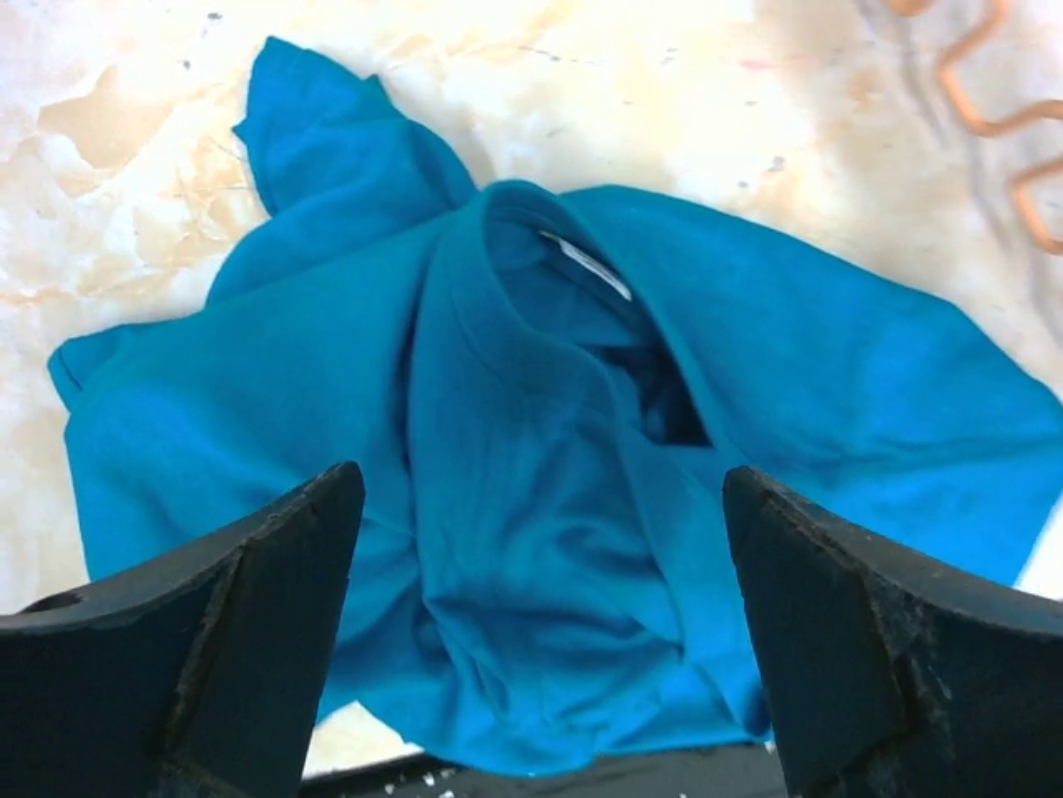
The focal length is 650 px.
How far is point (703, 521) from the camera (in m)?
0.188
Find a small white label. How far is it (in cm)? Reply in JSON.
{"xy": [600, 270], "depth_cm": 19.7}
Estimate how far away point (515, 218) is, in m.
0.187
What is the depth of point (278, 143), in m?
0.198
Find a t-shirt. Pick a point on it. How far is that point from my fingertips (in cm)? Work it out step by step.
Where the fingertips would meet: pixel (544, 483), depth ≈ 14.9 cm
T-shirt: pixel (543, 369), depth ≈ 16.9 cm
Ahead = object depth - fingertip depth = 16.9 - 14.9 = 2.0 cm
Right of the fingertips ≈ 0.0 cm
Down from the fingertips ≈ -2.7 cm
Straight-line distance = √(ahead² + right² + down²) = √(2.0² + 0.0² + (-2.7)²) = 3.4 cm
